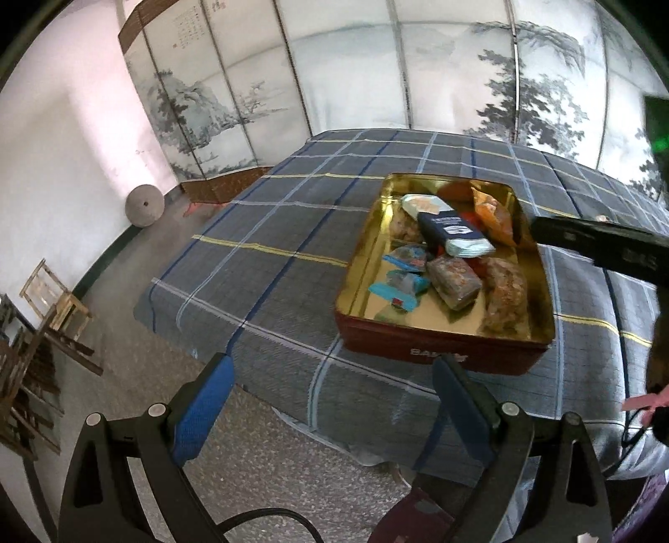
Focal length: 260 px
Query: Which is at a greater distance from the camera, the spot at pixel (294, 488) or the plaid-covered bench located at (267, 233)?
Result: The spot at pixel (294, 488) is deeper.
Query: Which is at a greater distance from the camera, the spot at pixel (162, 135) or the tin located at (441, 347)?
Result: The spot at pixel (162, 135) is deeper.
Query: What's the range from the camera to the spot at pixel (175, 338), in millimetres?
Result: I'd estimate 307 millimetres.
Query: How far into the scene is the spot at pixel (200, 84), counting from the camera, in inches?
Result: The spot at pixel (200, 84) sits about 41.7 inches away.
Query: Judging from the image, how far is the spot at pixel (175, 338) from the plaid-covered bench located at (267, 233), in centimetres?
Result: 20.3 centimetres or so.
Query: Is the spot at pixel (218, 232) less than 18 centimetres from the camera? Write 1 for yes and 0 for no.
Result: 0
